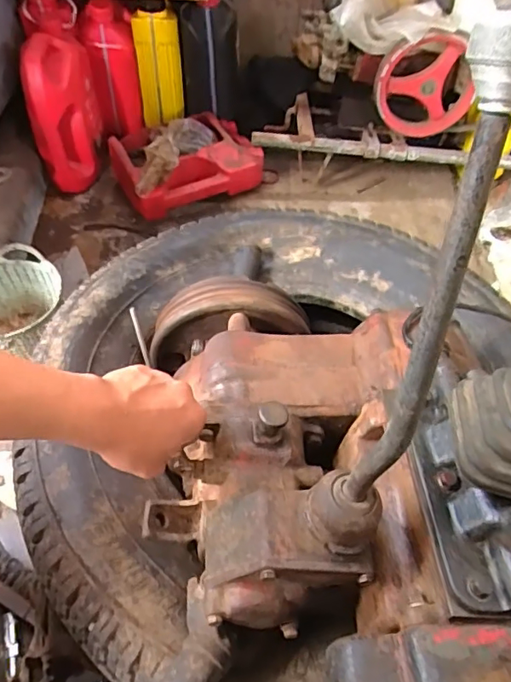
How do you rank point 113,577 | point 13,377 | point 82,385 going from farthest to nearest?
point 113,577 → point 82,385 → point 13,377

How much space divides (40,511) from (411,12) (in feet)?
2.926

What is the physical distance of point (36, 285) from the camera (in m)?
0.914

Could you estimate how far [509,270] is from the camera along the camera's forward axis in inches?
38.61

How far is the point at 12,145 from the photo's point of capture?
1009mm

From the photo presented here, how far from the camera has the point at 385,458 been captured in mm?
357

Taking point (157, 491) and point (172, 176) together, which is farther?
point (172, 176)

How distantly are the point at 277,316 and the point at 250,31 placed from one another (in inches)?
30.51

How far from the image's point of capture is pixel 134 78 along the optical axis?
112.6 centimetres

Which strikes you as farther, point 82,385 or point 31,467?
point 31,467

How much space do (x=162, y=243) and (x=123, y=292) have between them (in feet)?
0.344

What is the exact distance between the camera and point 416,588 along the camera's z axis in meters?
0.425

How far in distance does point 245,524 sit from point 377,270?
44.7cm

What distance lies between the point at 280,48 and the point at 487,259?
0.633m

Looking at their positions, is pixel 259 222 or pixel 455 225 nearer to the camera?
pixel 455 225

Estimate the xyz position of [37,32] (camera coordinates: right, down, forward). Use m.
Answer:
(-0.383, -0.539, 0.929)

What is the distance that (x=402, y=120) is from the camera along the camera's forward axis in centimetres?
95.3

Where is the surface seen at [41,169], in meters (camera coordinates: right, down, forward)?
(-0.452, -0.362, 1.119)

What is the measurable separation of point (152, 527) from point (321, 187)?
2.573 ft

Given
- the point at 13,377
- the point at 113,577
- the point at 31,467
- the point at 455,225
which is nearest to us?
the point at 455,225

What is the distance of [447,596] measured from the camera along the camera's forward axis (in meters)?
0.382

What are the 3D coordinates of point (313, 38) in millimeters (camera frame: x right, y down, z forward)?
(101, -523, 918)

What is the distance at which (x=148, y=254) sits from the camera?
0.800 metres
